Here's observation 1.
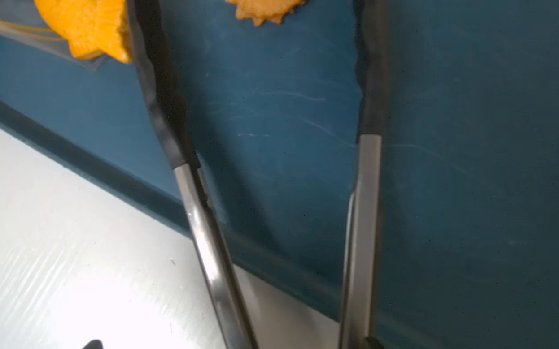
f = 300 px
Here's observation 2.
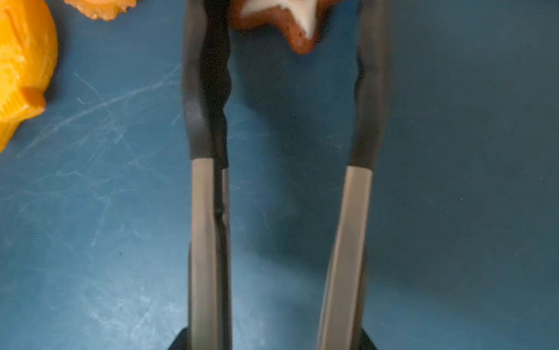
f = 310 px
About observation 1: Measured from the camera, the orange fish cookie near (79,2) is 13.0 centimetres away.
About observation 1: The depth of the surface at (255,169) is 13.7 centimetres.
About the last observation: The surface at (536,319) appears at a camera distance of 12.7 centimetres.
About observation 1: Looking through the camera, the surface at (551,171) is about 14.0 centimetres away.
